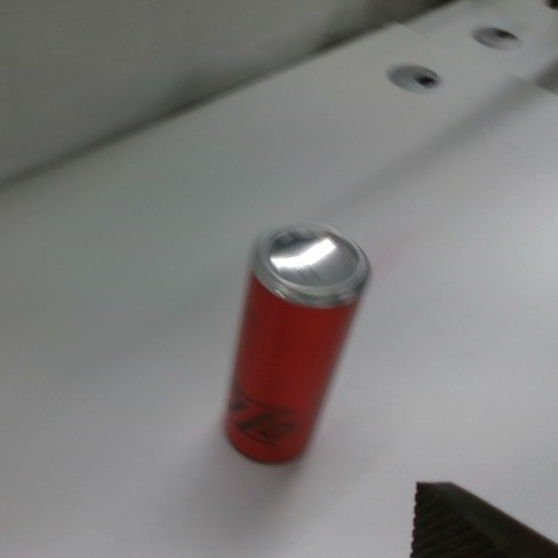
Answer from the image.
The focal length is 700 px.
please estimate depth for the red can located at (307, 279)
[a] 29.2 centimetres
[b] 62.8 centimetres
a
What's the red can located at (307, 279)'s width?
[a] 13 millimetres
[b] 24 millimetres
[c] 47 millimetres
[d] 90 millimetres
c
